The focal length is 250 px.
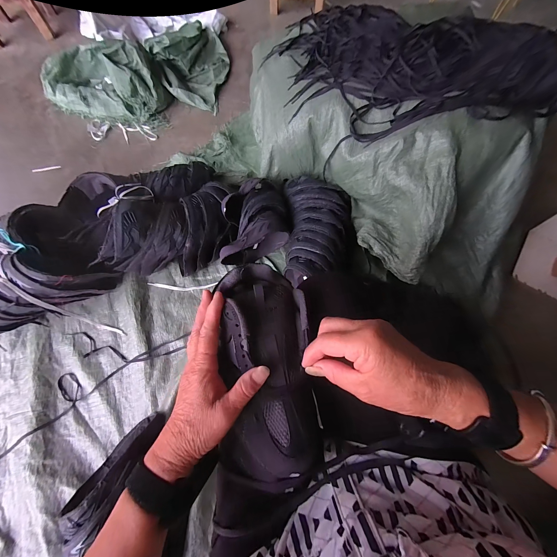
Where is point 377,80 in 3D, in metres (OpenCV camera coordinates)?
(0.237, -0.478, 0.612)

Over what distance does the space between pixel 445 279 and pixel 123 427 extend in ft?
3.274

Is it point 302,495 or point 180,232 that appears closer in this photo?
point 302,495

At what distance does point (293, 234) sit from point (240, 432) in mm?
542

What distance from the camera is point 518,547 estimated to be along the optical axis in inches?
7.27

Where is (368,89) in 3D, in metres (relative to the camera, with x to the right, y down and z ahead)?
(0.220, -0.464, 0.620)

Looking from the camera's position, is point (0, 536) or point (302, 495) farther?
point (0, 536)

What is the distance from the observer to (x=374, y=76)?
61.9 centimetres

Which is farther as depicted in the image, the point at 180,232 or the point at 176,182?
the point at 176,182

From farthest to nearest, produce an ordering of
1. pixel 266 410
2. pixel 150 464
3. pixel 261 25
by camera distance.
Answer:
pixel 261 25
pixel 266 410
pixel 150 464

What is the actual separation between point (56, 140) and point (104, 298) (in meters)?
0.777

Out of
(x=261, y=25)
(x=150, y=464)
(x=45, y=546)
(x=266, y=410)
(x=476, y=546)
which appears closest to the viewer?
(x=476, y=546)

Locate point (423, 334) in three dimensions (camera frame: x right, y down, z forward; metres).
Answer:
(0.403, 0.158, 0.714)

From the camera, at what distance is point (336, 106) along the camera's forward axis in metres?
0.640

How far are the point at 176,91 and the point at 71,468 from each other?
4.393 ft

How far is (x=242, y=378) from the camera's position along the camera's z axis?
0.254 metres

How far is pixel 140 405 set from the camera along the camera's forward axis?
65.0cm

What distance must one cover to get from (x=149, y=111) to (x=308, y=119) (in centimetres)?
77.7

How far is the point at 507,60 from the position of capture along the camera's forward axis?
54.5 centimetres

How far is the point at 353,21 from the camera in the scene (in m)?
0.690

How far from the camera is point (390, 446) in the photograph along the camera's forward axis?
289 mm

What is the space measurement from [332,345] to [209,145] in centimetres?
102.0

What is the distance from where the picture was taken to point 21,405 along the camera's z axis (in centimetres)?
63.6
